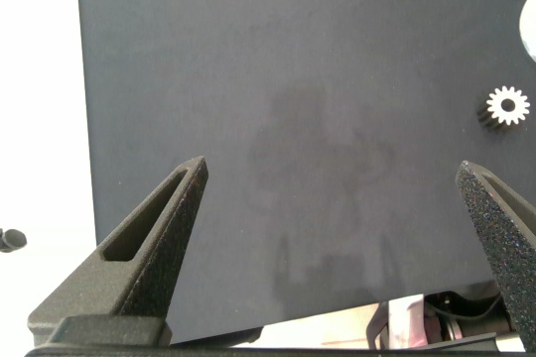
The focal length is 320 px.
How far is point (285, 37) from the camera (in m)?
0.396
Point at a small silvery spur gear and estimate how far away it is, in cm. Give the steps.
Pixel: (505, 109)
Edges: (494, 127), (517, 91)
Size in pixels = sqrt((517 - 494)^2 + (127 - 91)^2) = 43 px
Physical size: about 4.4 cm
Depth = focal length * physical size / size in pixels = 320 * 4.4 / 43 = 32.7 cm
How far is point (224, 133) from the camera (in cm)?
38.0
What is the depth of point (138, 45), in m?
0.408
